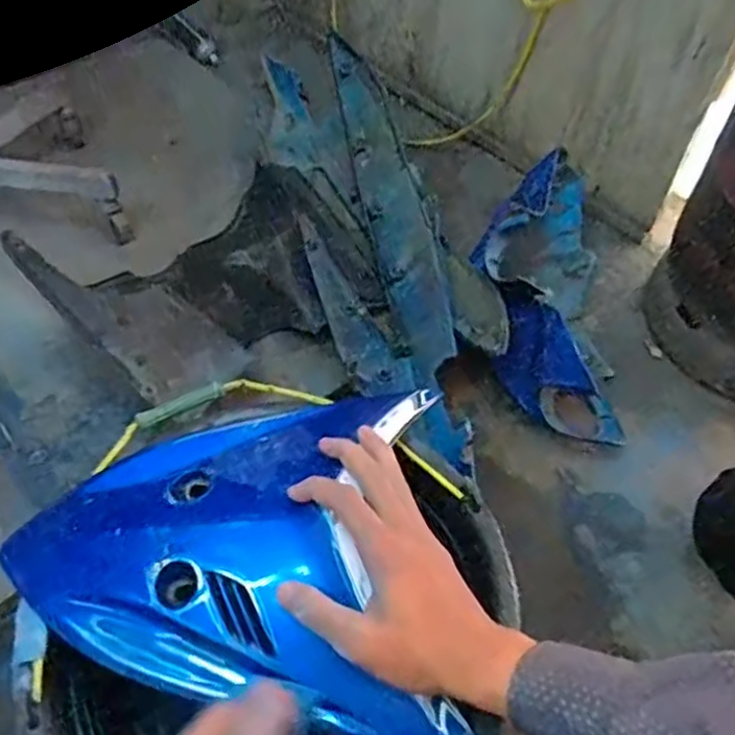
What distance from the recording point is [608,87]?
3.206ft

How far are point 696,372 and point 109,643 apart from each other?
743 millimetres

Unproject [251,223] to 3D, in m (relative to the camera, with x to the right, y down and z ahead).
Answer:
(-0.166, -0.204, 0.986)

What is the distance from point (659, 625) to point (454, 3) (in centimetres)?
99.9

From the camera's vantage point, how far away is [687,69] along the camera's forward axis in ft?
2.883

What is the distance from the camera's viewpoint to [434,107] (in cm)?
129.4

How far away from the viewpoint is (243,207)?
101.2 cm

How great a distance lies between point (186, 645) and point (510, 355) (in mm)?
540

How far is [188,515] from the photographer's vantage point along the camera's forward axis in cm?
48.0

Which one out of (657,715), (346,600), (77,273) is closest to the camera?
(657,715)

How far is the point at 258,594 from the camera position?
1.449 ft

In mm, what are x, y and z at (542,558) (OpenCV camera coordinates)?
(193, 210, 763)

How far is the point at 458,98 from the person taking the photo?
4.066 feet

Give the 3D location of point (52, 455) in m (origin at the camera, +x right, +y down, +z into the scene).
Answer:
(-0.373, 0.104, 0.819)

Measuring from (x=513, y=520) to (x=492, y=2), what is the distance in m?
0.814

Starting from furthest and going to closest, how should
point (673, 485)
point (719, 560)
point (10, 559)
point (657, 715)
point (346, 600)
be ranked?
1. point (673, 485)
2. point (719, 560)
3. point (10, 559)
4. point (346, 600)
5. point (657, 715)

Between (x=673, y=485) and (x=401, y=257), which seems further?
(x=401, y=257)

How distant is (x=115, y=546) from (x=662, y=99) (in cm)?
85.9

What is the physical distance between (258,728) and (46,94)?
1.176 meters

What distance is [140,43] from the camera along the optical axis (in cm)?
124.6

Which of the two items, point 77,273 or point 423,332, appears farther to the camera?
point 77,273

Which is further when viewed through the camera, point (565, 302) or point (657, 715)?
point (565, 302)

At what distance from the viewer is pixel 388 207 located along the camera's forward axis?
1.031 m
